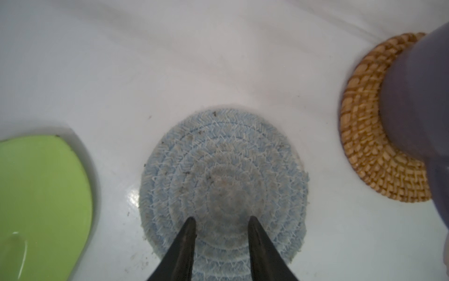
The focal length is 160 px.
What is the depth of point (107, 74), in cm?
9.5
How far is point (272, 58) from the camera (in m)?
0.10
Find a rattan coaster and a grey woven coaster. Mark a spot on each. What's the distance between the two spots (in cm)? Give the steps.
Rattan coaster: at (359, 146), depth ≈ 10.4 cm
Grey woven coaster: at (218, 158), depth ≈ 9.9 cm
Offset in the image plane ≈ 9.4 cm
Depth offset = 10.4 - 9.9 = 0.5 cm
Straight-line distance = sqrt(offset in the image plane^2 + depth offset^2) = sqrt(9.4^2 + 0.5^2) = 9.4 cm
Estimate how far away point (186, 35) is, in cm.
9.7
